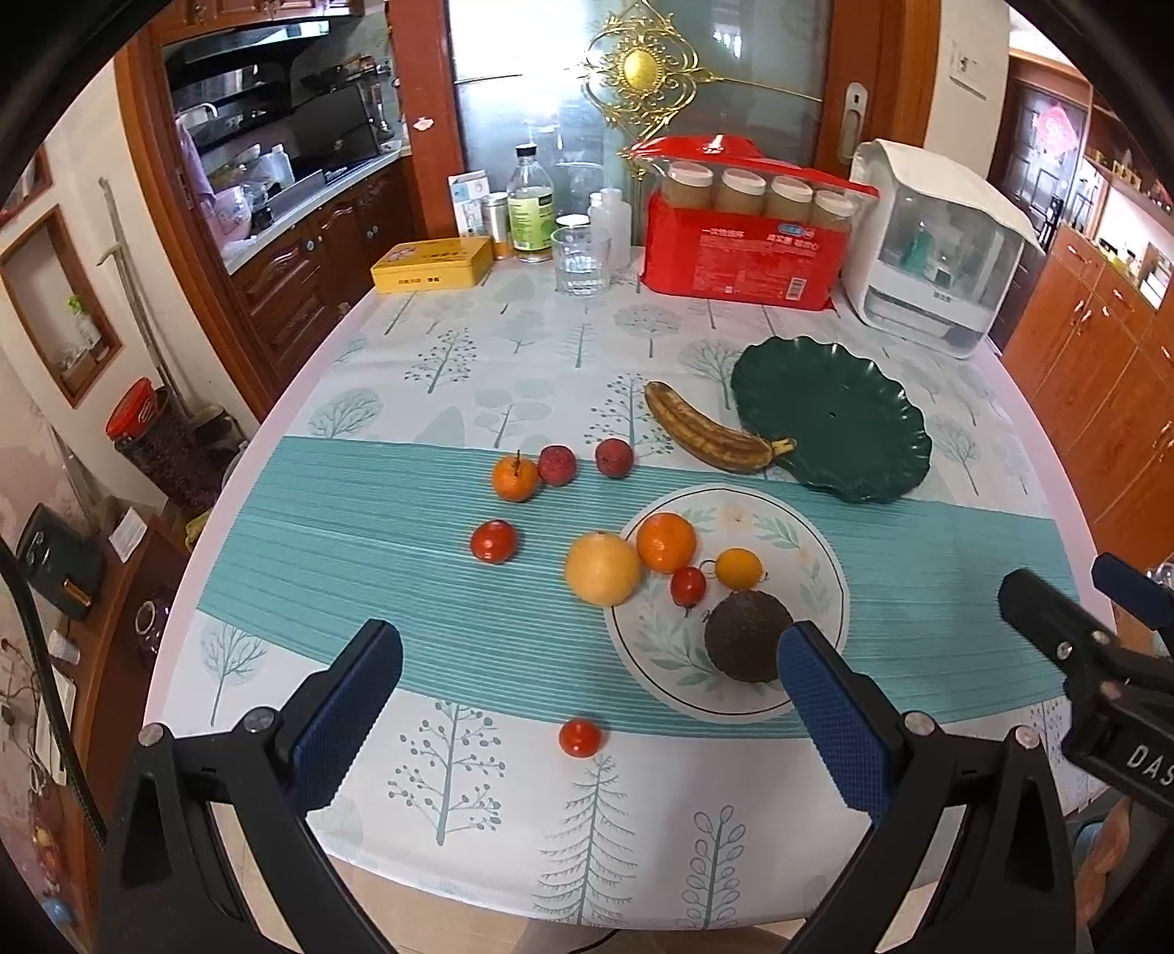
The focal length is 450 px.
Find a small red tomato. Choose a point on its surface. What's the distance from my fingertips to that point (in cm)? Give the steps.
Where the fingertips would meet: pixel (583, 615), depth: about 13.1 cm
Small red tomato: pixel (495, 541), depth: about 33.7 cm
Forward = object depth - fingertip depth = 33.7 - 13.1 = 20.6 cm
Right of the fingertips: about -6.7 cm
Down from the fingertips: about -0.1 cm
Straight-line distance = sqrt(forward^2 + right^2 + down^2) = sqrt(20.6^2 + (-6.7)^2 + (-0.1)^2) = 21.7 cm
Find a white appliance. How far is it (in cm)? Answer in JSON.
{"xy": [931, 260], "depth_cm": 43.6}
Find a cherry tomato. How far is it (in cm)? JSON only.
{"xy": [687, 588], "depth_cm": 31.4}
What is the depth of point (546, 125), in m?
0.558
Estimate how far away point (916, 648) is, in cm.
29.0
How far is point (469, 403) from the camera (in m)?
0.461
